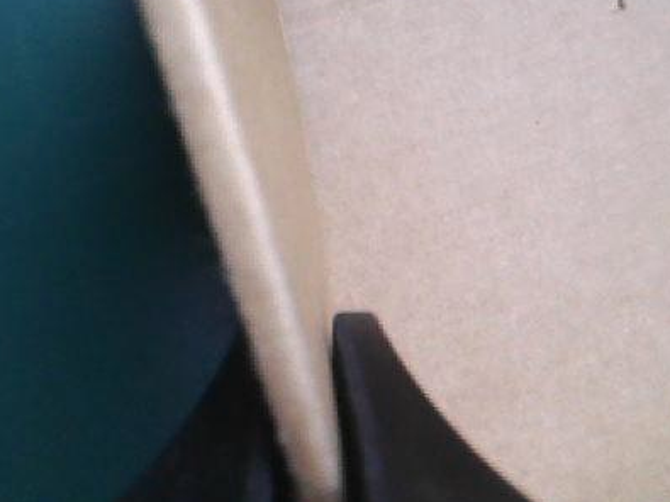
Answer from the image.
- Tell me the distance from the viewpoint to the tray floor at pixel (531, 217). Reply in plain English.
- Close to 18.7 centimetres.
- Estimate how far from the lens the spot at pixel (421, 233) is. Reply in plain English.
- Around 18.3 centimetres.
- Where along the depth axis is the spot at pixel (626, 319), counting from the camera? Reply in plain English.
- Close to 20.0 centimetres.
